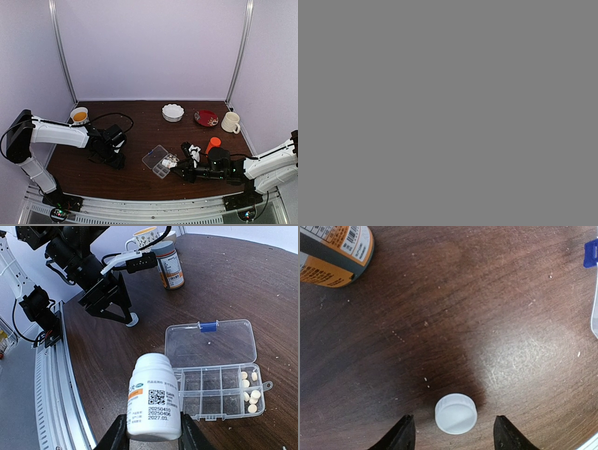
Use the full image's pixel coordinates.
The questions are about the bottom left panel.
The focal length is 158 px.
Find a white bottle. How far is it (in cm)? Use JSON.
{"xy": [153, 399], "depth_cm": 8.0}
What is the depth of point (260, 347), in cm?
19.4
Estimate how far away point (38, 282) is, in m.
0.52
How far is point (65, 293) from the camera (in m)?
0.61
